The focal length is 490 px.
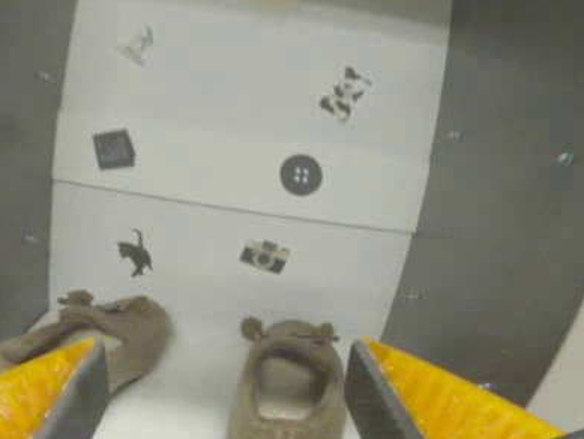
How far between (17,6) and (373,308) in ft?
1.432

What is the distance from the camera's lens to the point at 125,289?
0.463 m

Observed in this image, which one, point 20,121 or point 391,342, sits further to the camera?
point 391,342

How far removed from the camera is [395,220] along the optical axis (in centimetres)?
45.5

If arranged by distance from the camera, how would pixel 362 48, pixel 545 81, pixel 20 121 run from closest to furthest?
pixel 545 81 → pixel 20 121 → pixel 362 48

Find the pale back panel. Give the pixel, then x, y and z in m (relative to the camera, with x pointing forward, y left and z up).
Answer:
(258, 95), at (0.425, 0.028, 0.126)

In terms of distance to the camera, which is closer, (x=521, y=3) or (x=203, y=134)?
(x=521, y=3)

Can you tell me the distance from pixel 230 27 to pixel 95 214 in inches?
9.33

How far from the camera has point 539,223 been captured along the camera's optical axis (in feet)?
0.821

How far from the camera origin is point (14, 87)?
31.4 centimetres

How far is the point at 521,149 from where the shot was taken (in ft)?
0.921

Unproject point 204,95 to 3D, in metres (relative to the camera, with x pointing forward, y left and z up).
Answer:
(0.421, 0.076, 0.127)

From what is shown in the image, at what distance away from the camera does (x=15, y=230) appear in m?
0.365

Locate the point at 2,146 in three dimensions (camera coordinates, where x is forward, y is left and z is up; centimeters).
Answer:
(31.8, 21.5, 5.9)

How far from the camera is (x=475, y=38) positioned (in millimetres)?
359

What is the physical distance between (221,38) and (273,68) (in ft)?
0.188

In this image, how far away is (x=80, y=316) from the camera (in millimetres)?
344

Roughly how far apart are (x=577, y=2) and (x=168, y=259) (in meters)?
0.409
